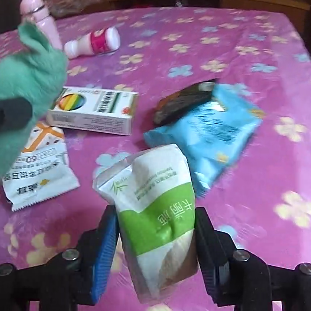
> Give me the width of the green-and-white pouch at pixel (160, 216), please. Use inches.
1.5 inches
> how far is the orange-and-white packet at pixel (39, 175) from the white box at pixel (95, 112) in real life
Use inches.
3.6 inches
> What's the depth of the dark wrapper at pixel (182, 103) in this frame (inches)?
8.7 inches
